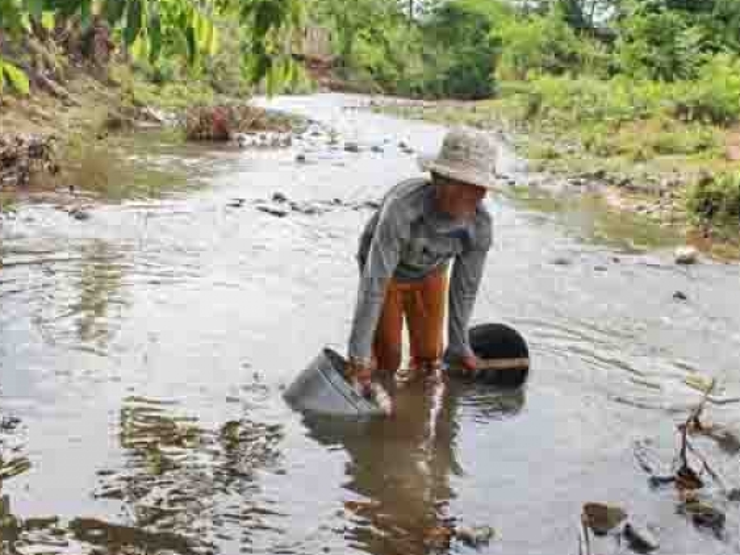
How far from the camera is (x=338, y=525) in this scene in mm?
3177

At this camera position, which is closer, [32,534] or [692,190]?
[32,534]

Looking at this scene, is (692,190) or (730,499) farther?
(692,190)

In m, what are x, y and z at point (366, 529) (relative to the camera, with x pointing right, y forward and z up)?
(-0.01, 3.17, -0.95)

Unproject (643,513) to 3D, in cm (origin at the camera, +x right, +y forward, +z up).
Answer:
(113, 343, -98)

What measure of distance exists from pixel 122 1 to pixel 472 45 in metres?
50.3

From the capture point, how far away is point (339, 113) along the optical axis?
26249 millimetres

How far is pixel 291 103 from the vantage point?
29.1 metres

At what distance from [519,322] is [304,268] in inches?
77.6

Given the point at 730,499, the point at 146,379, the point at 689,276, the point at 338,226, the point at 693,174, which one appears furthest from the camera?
the point at 693,174

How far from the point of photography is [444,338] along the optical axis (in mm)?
5672

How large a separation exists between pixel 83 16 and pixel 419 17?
53.1 metres

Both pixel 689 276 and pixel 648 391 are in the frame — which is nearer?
pixel 648 391

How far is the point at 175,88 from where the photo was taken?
72.0 feet

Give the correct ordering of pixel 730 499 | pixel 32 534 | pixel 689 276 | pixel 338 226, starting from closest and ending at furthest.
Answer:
1. pixel 32 534
2. pixel 730 499
3. pixel 689 276
4. pixel 338 226

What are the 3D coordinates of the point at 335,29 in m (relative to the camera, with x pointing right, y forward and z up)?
(-0.15, 3.64, 1.07)

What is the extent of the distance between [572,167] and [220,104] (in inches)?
297

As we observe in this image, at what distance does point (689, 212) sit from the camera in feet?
31.0

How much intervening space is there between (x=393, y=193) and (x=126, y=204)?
5721 mm

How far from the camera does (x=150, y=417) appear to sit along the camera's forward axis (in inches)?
155

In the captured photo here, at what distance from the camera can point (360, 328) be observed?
3.95 meters

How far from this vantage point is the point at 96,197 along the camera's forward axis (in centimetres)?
907

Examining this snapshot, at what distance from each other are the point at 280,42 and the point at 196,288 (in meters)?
3.70
